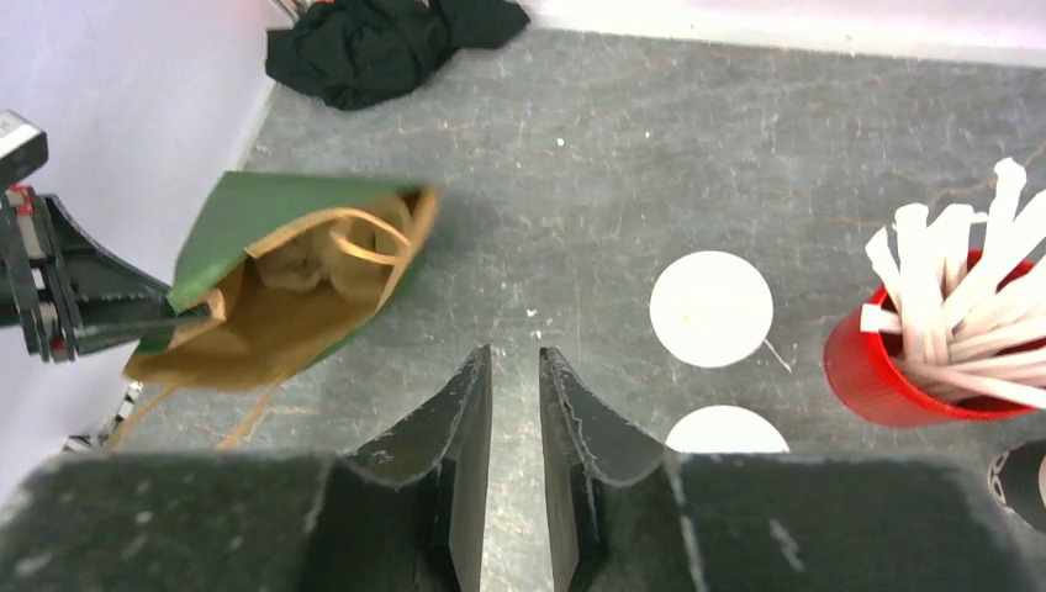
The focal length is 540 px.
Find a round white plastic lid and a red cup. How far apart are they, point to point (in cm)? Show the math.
Round white plastic lid: pixel (709, 296), depth ≈ 40.7 cm
Red cup: pixel (873, 389), depth ≈ 37.1 cm
Offset in the image plane ≈ 12.1 cm
Depth offset = 40.7 − 37.1 = 3.6 cm
Total distance = √(offset in the image plane² + depth offset²) = √(12.1² + 3.6²) = 12.6 cm
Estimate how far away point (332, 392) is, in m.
0.62
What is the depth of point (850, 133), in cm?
51.8
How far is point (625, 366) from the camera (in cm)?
52.8
